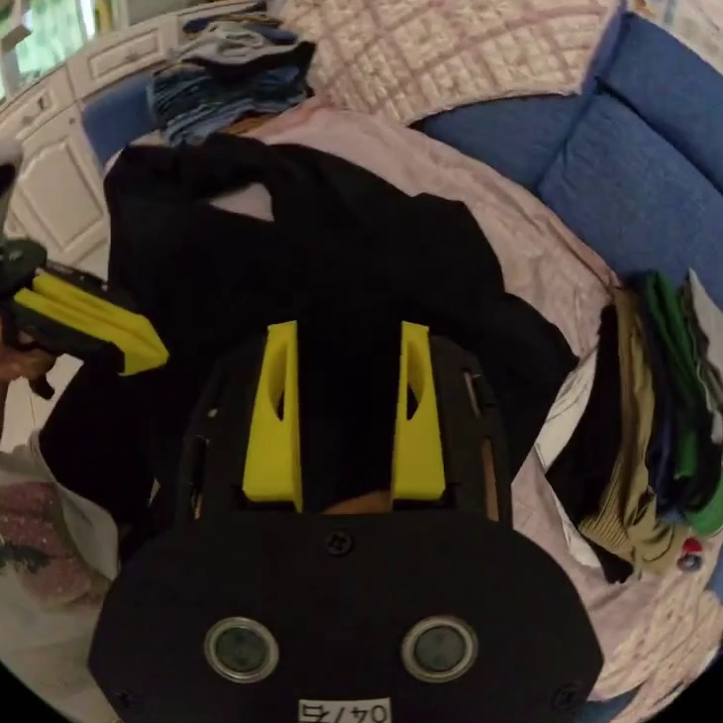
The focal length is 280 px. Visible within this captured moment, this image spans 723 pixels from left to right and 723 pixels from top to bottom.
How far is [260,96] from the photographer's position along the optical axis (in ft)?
2.085

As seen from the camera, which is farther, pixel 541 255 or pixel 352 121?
pixel 352 121

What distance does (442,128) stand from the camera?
58.4cm

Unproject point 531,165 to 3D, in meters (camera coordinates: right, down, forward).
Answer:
(0.453, -0.501, 0.533)

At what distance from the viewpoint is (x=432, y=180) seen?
0.597 meters

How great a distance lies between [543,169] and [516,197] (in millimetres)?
125

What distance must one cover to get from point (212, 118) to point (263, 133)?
20.8 cm

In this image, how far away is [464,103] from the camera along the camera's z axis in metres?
0.492

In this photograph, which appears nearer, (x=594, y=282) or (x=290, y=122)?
(x=594, y=282)

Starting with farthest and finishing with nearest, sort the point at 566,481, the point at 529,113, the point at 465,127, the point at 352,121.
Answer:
the point at 352,121, the point at 465,127, the point at 529,113, the point at 566,481

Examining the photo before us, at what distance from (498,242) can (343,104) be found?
739 mm

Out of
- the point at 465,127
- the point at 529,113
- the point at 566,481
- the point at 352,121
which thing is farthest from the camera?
the point at 352,121

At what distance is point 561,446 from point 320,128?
1.022 metres

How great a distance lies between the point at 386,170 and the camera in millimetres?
597

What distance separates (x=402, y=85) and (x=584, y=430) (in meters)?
0.948

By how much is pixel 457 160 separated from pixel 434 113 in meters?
0.155

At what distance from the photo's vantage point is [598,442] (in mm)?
323

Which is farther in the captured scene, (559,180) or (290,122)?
(290,122)

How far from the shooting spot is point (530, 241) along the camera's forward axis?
21.34 inches

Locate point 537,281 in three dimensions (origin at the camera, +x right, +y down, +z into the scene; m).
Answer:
(0.370, -0.160, 0.498)

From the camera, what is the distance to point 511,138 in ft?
1.657

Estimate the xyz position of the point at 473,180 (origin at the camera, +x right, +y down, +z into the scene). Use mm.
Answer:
(299, -468, 597)

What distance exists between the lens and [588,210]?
0.464 metres
